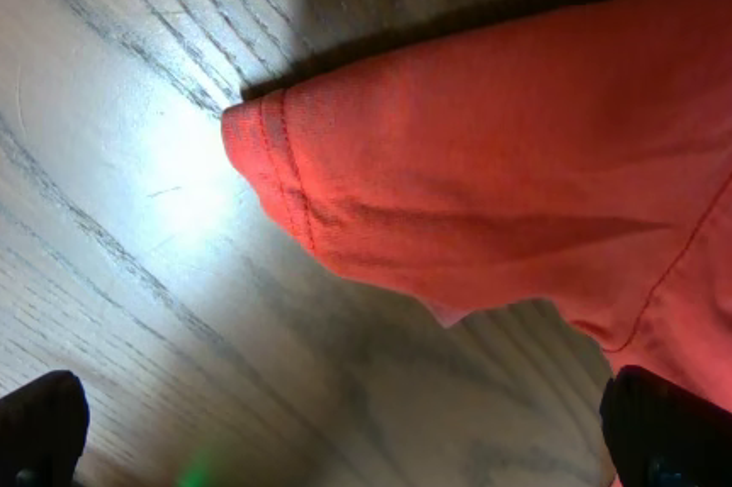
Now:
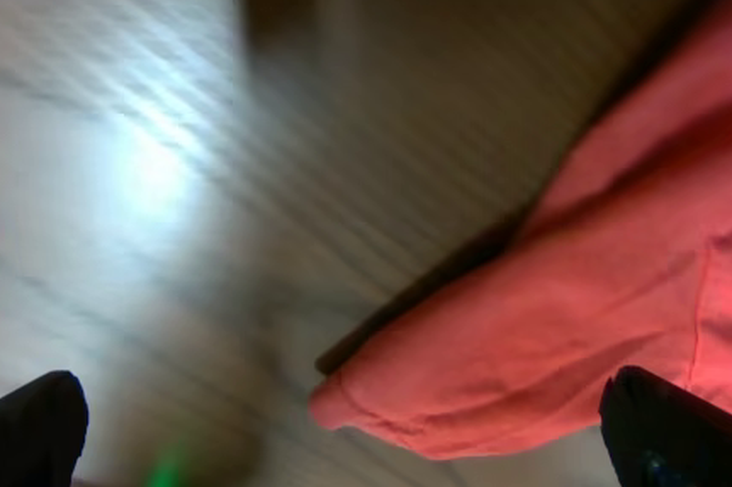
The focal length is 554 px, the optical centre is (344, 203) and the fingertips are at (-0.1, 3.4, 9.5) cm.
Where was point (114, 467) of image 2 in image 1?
[156, 458]
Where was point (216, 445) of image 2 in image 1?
[257, 451]
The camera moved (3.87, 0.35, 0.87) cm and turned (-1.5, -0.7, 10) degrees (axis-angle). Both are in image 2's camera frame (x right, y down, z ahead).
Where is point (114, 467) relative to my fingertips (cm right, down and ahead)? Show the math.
Same point in image 1: (156, 458)
Lens distortion: small
Without the rotation = (156, 458) rotated by (1.5, 0.7, -10) degrees = (211, 467)
Disparity in x = 211 - 114 = 97 px
Pixels from centre = 211 - 344 = -133 px
Depth = (focal length * move right - pixels from centre * move ahead) / disparity = (554 * 3.87 - (-133) * 0.87) / 97 = (2143.98 - (-115.71)) / 97 = 2259.69 / 97 = 23.3 cm
Right of the camera ~ -9.8 cm
Down from the camera ~ 11.3 cm
Offset = (right, down, depth) - fingertips = (-9.8, 11.3, 23.3) - (-0.1, 3.4, 9.5) = (-9.7, 7.9, 13.8) cm
Is that point where the fingertips would close? no
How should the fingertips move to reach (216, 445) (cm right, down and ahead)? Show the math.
Same point in image 1: (257, 451)
Lens distortion: small
Without the rotation = (257, 451) rotated by (1.5, 0.7, -10) degrees = (307, 444)
Disparity in x = 307 - 216 = 91 px
Pixels from centre = 307 - 344 = -37 px
Depth = (focal length * move right - pixels from centre * move ahead) / disparity = (554 * 3.87 - (-37) * 0.87) / 91 = (2143.98 - (-32.19)) / 91 = 2176.17 / 91 = 23.9 cm
Right of the camera = (x - centre x) * depth / focal length = (216 - 344) * 23.9 / 554 = -5.5 cm
Down from the camera = (y - centre y) * depth / focal length = (445 - 203) * 23.9 / 554 = 10.4 cm
Offset = (right, down, depth) - fingertips = (-5.5, 10.4, 23.9) - (-0.1, 3.4, 9.5) = (-5.4, 7.0, 14.4) cm
Is that point where the fingertips would close? no
